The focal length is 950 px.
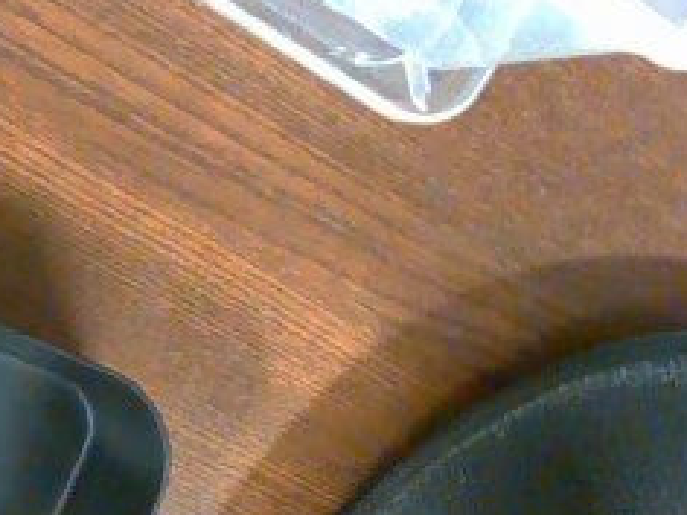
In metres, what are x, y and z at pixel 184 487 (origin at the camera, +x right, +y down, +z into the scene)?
(-0.047, 0.068, 0.272)

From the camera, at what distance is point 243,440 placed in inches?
11.04

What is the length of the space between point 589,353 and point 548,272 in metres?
0.030

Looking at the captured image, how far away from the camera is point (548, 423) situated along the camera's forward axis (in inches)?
12.84

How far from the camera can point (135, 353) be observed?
0.263 metres

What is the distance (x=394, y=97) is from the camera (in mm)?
294

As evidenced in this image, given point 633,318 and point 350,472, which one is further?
point 633,318

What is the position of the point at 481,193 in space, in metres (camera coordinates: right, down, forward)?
(0.042, -0.020, 0.316)

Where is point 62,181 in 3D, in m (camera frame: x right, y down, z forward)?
(-0.077, -0.021, 0.252)

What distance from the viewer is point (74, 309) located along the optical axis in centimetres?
25.5

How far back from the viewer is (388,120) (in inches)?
11.75

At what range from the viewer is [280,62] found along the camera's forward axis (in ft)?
0.921

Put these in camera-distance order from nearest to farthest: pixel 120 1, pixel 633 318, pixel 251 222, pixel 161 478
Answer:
pixel 161 478
pixel 120 1
pixel 251 222
pixel 633 318

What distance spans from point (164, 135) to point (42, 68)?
0.038 meters

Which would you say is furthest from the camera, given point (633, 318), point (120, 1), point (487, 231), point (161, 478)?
point (633, 318)

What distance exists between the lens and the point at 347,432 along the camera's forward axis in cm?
29.7

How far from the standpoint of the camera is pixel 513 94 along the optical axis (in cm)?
32.0

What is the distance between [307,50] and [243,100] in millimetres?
23

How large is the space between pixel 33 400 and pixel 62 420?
0.010 m

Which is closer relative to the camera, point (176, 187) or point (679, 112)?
point (176, 187)

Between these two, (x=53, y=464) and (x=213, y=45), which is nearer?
(x=53, y=464)

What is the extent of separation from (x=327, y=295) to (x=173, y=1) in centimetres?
9.7
